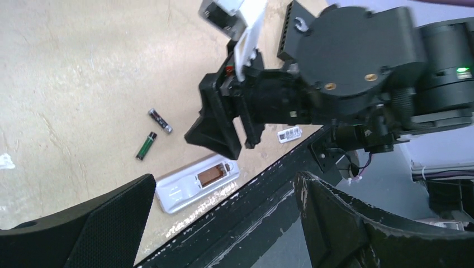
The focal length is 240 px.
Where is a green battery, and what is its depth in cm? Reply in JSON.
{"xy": [150, 139], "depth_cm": 33.6}
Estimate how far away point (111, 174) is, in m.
0.31
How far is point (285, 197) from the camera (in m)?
0.45
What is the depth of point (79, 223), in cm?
7.4
